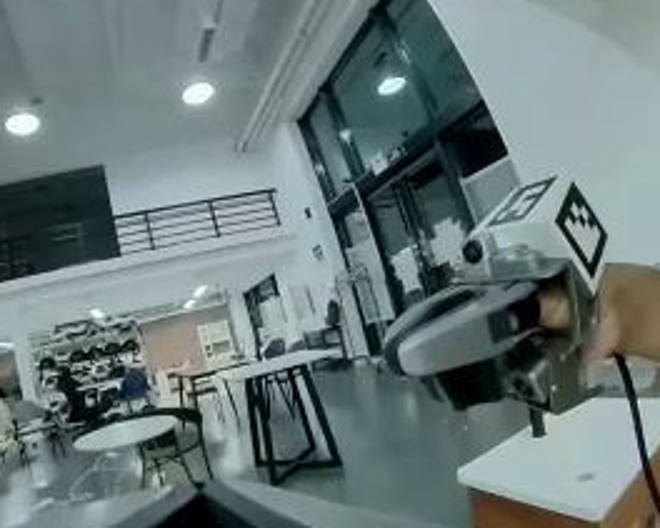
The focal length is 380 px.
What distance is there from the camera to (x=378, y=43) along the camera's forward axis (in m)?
5.141

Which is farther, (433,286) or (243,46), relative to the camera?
(243,46)

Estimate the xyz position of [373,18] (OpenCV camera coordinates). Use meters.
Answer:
(0.771, -3.302, 4.935)

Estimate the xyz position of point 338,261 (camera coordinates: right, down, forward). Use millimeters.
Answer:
(159, -46, 6845)

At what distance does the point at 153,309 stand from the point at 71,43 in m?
5.168

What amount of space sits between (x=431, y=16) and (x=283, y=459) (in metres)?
5.020

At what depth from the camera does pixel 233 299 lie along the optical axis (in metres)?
7.237

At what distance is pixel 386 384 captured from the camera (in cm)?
473.5

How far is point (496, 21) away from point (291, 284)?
17.824 feet

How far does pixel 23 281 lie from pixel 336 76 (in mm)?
6312

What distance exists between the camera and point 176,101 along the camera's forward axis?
669.2cm

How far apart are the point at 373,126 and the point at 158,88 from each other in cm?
394.6

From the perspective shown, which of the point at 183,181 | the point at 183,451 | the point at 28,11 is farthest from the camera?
the point at 183,181

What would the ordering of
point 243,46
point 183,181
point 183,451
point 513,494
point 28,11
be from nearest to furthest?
point 513,494
point 183,451
point 28,11
point 243,46
point 183,181

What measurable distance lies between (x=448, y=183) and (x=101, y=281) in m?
5.503

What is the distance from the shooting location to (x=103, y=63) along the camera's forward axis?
527.7 centimetres

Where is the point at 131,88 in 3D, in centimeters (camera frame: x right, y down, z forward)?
(-340.6, -335.3, 596.7)

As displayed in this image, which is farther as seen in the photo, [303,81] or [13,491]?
[303,81]

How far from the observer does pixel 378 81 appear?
17.689 feet

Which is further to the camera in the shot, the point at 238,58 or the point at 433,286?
the point at 238,58

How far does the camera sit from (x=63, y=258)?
5.906 m

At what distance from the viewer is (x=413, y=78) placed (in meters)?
4.762

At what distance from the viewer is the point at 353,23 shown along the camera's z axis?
500.8 centimetres
